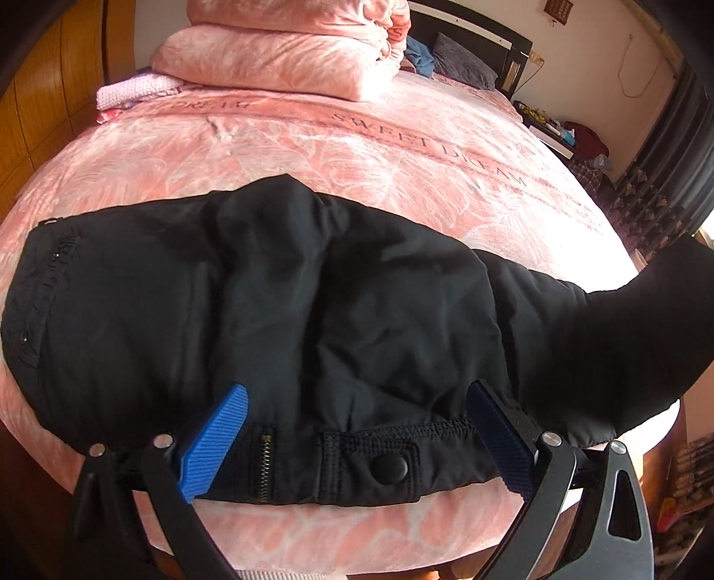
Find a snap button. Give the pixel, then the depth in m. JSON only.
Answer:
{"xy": [389, 467], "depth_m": 0.118}

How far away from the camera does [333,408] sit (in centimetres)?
12.8

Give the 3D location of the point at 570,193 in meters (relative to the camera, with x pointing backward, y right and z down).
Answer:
(-0.553, 0.611, -0.311)

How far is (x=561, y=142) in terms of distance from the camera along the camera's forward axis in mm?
1220

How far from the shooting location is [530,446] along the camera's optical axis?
61 mm

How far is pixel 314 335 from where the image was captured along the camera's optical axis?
0.464ft

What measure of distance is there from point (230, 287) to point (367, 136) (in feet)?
1.270

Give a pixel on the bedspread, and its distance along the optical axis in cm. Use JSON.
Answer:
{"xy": [313, 147], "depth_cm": 34.2}

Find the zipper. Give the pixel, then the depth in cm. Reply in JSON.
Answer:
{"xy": [267, 464], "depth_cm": 10.9}

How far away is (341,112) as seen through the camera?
1.468 ft

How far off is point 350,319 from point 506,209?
14.45 inches

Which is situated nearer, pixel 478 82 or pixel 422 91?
pixel 422 91

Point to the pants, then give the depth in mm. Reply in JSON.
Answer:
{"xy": [286, 304], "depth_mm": 138}

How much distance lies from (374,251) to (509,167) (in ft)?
1.766

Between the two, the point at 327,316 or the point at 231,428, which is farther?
the point at 327,316

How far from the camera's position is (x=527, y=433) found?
0.215ft

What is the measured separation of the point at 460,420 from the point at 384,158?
36.1 centimetres

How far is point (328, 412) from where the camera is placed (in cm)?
12.7

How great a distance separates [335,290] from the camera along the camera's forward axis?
14.9 centimetres

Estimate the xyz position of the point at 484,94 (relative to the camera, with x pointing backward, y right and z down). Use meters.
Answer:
(-1.043, 0.702, -1.132)

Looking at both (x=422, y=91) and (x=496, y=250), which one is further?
(x=422, y=91)
